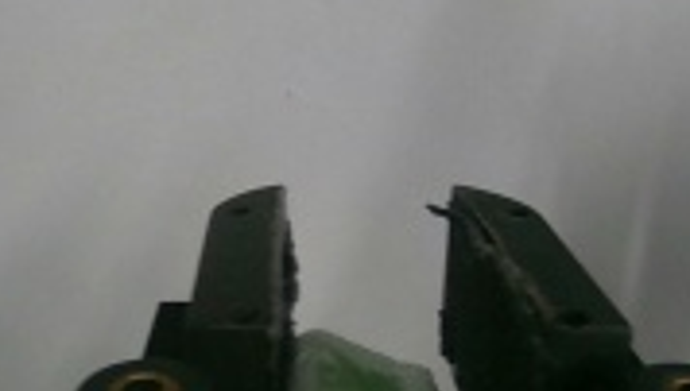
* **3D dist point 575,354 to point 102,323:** 10.3cm
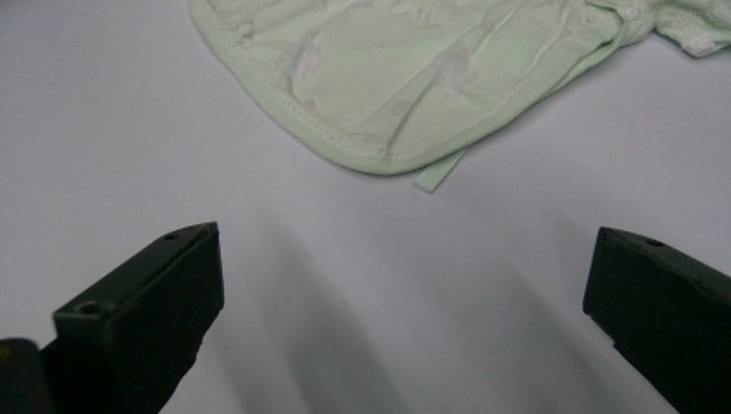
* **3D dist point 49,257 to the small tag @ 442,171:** 14.7cm
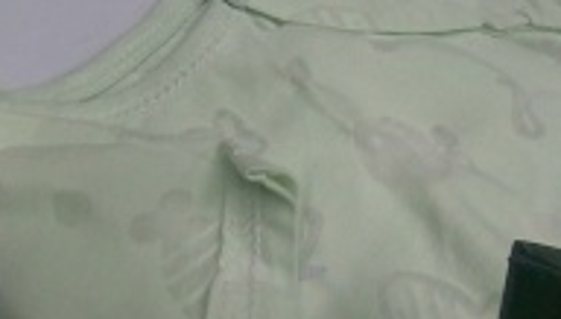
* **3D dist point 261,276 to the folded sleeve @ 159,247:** 2.3cm
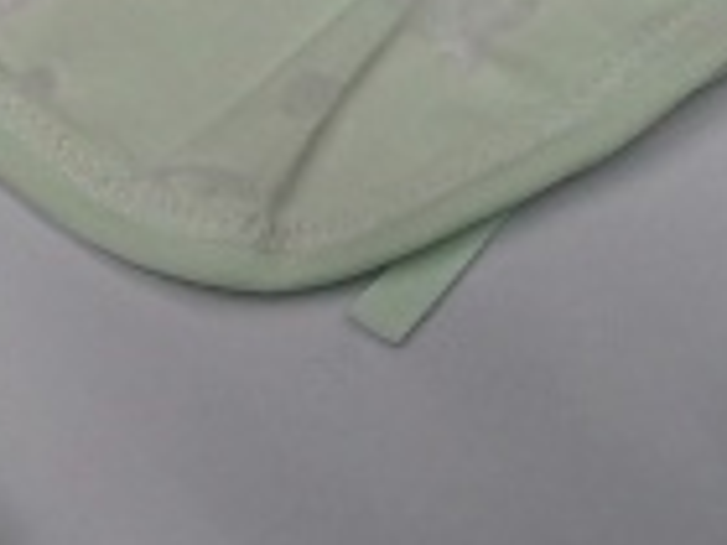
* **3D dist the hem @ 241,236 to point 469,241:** 2.8cm
